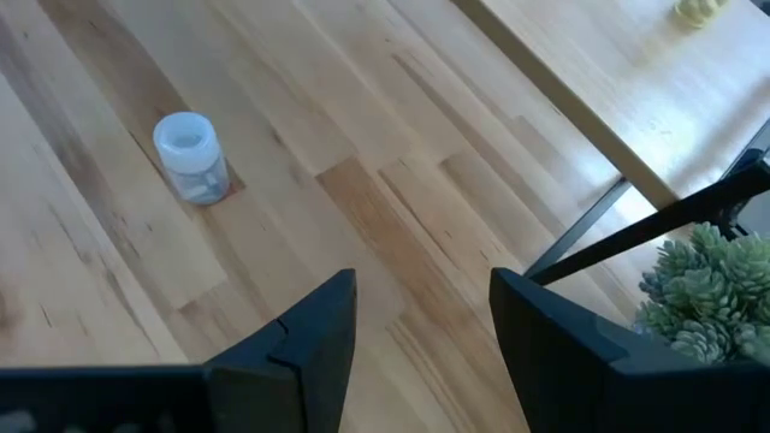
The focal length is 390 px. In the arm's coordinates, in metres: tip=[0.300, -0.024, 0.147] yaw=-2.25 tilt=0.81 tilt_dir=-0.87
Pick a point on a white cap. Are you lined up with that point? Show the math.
White cap: pixel (183, 136)
Spot straight below the gripper: (360, 350)
Error right in the image ≈ -0.113 m
Error up in the image ≈ 0.105 m
Image right, in the arm's axes = (cos(yaw), sin(yaw)) = (cos(-2.25), sin(-2.25)) = (-0.628, -0.778)
Image up, in the arm's axes = (-sin(yaw), cos(yaw)) = (0.778, -0.628)
Move = error right × image right + error up × image up = -0.113 × (-0.628, -0.778) + 0.105 × (0.778, -0.628) = (0.153, 0.022) m
New position = tip + move = (0.300, -0.024) + (0.153, 0.022) = (0.453, -0.002) m
Length of the move = √(0.153² + 0.022²) = 0.155 m
Lined up (within 0.02 m)? 0.155 ≥ 0.02, so no
